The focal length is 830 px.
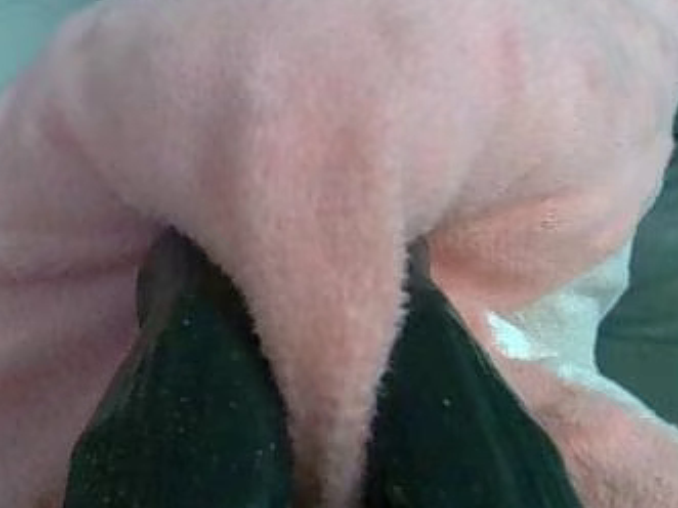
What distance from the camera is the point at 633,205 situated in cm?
13.2

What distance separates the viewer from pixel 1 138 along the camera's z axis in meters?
0.11

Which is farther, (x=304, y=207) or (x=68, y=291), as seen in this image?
(x=68, y=291)

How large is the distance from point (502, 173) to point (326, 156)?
3.4cm

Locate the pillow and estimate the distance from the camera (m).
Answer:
(377, 93), 0.074 m

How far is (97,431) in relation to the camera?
6.2cm

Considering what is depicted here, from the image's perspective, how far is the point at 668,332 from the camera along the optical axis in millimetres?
804

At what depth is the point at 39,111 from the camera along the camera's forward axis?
0.10 m

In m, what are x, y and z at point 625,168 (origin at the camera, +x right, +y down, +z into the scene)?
(0.040, -0.012, 0.125)

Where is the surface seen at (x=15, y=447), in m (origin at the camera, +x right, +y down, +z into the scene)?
(-0.041, 0.025, 0.103)

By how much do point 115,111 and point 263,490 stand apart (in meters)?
0.05

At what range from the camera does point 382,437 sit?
2.51 inches

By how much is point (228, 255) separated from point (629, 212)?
0.268 feet

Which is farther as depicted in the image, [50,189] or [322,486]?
[50,189]

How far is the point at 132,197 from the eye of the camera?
0.09m

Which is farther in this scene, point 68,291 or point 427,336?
point 68,291

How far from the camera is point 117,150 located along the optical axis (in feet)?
0.28
